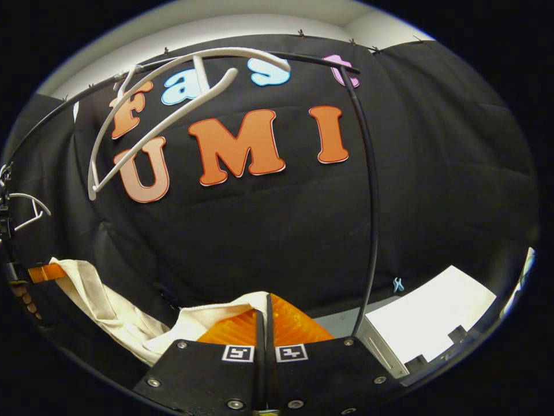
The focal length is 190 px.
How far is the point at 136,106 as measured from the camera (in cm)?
56.3

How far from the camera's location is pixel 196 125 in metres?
0.643

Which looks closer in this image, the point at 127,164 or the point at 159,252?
the point at 127,164

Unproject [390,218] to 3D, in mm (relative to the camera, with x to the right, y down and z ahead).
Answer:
(644, 63, 890)

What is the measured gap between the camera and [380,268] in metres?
0.973

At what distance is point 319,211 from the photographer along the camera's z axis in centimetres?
80.6

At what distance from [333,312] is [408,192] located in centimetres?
99.6

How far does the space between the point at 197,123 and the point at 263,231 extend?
0.608 metres

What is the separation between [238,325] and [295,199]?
711 mm

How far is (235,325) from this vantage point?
0.087 m

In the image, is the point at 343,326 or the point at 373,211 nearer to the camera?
the point at 373,211

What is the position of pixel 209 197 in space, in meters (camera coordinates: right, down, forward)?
(-0.284, -0.050, 0.739)

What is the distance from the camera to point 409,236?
94.0 cm

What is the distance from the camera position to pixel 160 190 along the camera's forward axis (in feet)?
2.300

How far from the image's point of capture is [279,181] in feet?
2.468

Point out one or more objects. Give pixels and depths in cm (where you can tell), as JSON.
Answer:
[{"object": "black curved rail", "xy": [307, 59]}, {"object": "black upright post", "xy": [371, 190], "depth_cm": 33.2}]

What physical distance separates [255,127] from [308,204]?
16.85 inches

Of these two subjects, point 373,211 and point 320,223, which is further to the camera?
point 320,223
